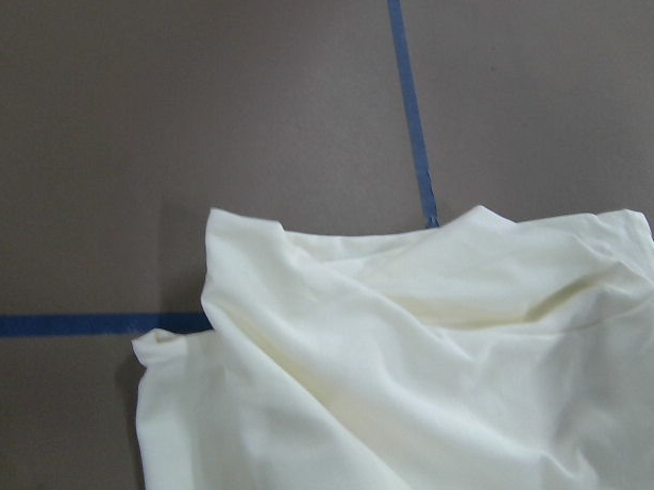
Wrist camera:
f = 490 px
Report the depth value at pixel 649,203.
37 cm.
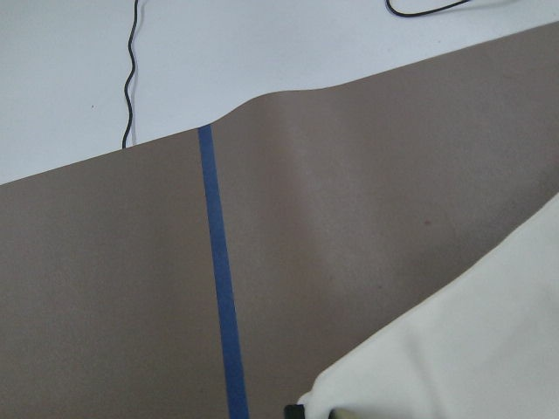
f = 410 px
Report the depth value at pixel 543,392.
19 cm.
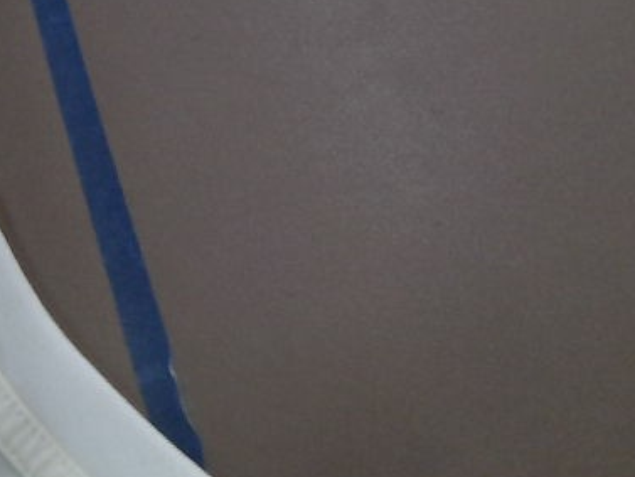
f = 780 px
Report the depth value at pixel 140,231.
20 cm.
